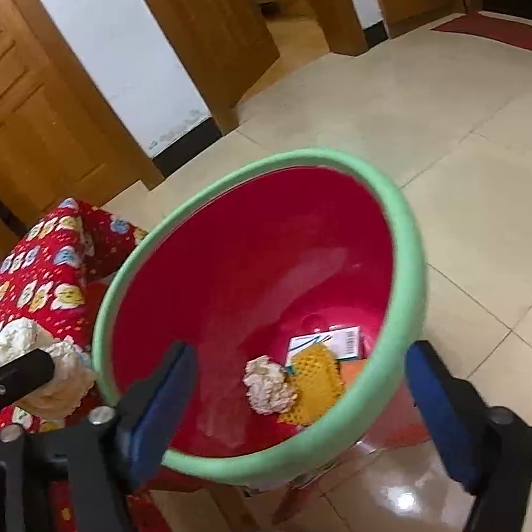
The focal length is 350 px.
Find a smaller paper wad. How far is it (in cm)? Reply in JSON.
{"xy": [267, 383], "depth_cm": 37.7}
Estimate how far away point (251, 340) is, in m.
0.414
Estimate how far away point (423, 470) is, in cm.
51.9
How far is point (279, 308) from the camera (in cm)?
41.9
